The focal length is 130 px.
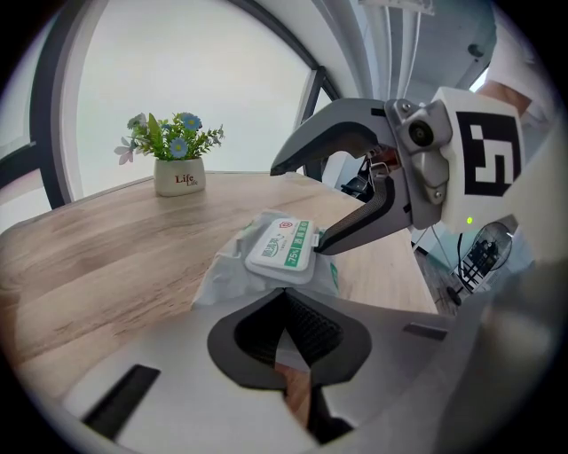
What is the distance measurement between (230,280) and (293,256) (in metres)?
0.063

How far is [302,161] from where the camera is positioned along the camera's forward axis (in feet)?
0.360

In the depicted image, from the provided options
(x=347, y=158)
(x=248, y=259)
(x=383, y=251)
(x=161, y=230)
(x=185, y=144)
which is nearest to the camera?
(x=248, y=259)

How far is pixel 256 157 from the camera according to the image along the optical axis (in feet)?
3.303

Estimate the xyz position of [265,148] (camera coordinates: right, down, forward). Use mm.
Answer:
(-140, -634, 1021)

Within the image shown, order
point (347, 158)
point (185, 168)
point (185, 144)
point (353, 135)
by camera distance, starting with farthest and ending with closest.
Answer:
point (347, 158), point (185, 168), point (185, 144), point (353, 135)

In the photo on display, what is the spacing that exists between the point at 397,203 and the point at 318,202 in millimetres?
355

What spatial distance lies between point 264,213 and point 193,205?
0.160m

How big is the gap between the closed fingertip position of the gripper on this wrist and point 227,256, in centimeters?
6.2

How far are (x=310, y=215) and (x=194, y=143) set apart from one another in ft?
1.070

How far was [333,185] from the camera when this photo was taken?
2043 millimetres

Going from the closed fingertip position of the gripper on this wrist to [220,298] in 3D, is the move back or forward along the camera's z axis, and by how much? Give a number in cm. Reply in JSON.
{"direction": "back", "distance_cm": 2.1}

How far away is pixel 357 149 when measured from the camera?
0.106 metres

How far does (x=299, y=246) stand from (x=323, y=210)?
0.275 m

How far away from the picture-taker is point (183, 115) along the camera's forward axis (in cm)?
16.2

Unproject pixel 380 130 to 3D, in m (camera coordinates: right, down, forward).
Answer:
(0.074, -0.071, 0.075)

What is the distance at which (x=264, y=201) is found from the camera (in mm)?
336

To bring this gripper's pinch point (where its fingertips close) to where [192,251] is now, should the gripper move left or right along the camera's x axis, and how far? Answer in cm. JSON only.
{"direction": "left", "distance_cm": 12.6}

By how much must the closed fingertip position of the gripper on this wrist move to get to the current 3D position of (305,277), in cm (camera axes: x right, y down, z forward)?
(1.4, -0.3, 1.2)

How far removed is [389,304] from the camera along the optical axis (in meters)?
0.151

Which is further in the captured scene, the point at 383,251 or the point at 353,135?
the point at 383,251

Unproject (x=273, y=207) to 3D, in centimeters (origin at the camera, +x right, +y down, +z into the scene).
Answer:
(-2.1, -4.0, 31.6)

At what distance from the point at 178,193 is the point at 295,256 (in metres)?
0.286

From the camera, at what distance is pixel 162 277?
11.2 centimetres

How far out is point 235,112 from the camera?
66.6 centimetres

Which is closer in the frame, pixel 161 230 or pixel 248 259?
pixel 248 259

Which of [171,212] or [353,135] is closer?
[353,135]
